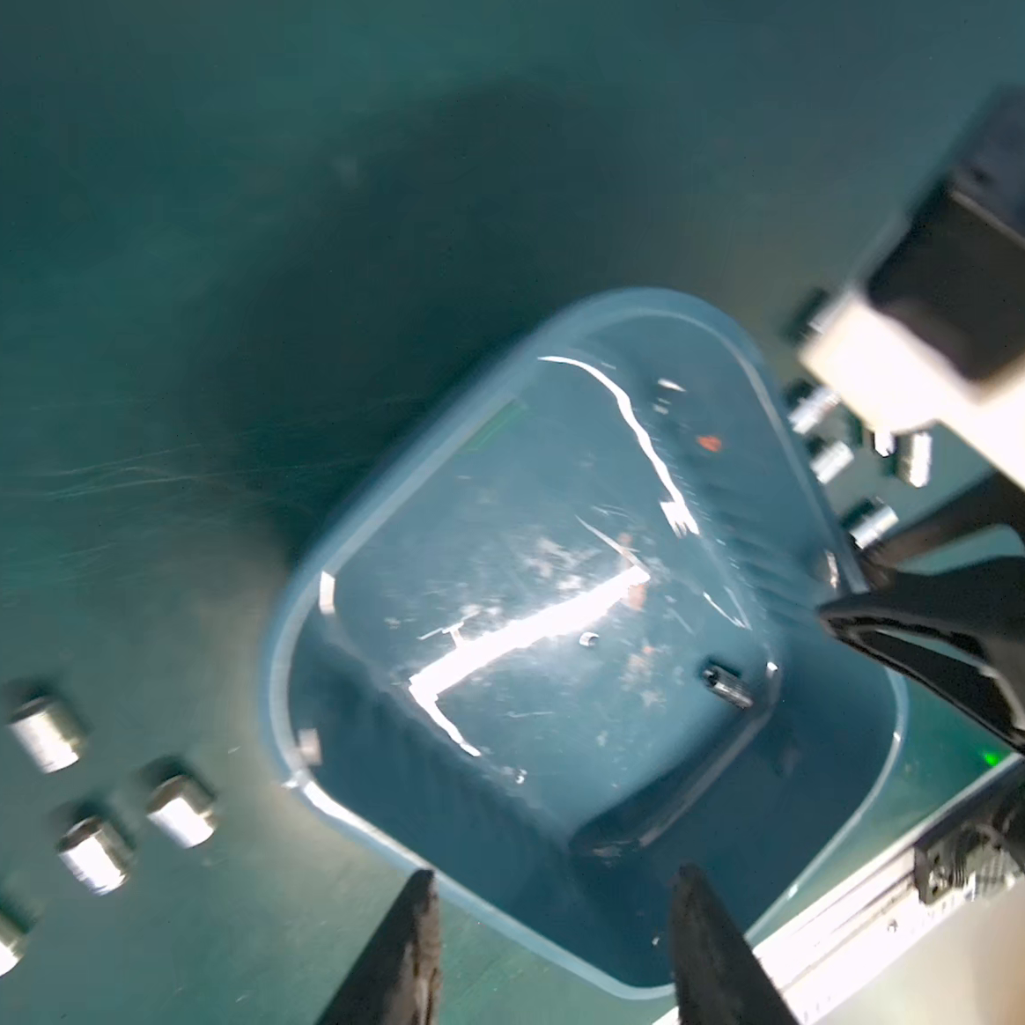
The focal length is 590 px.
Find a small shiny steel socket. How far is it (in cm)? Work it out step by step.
Pixel: (181, 807)
Opposite edges: (157, 787), (211, 833)
Span in the image = √((211 − 157)² + (833 − 787)²) = 71 px
Actual span ≈ 2.4 cm
Distance from the camera = focal length × actual span / span in the image = 590 × 2.4 / 71 = 19.9 cm
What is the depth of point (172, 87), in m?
0.15
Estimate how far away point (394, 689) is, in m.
0.22
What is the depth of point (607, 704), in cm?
26.9
